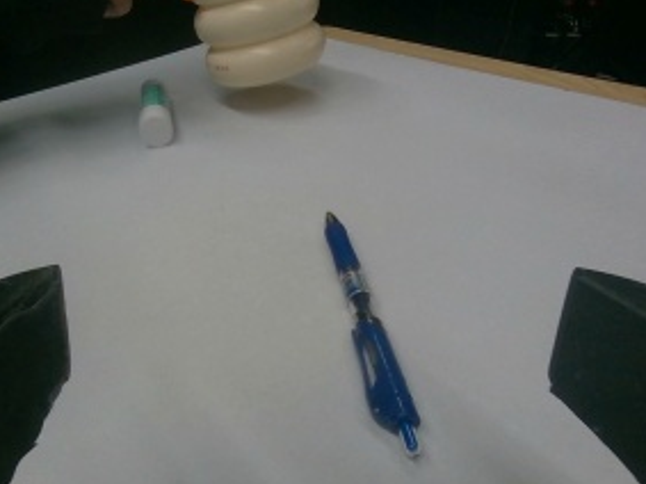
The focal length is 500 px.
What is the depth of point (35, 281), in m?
0.08
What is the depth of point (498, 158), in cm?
32.8
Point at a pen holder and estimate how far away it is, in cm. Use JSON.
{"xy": [263, 35], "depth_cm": 38.0}
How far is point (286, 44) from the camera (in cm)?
38.6
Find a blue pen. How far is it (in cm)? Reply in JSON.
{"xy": [386, 391], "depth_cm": 18.2}
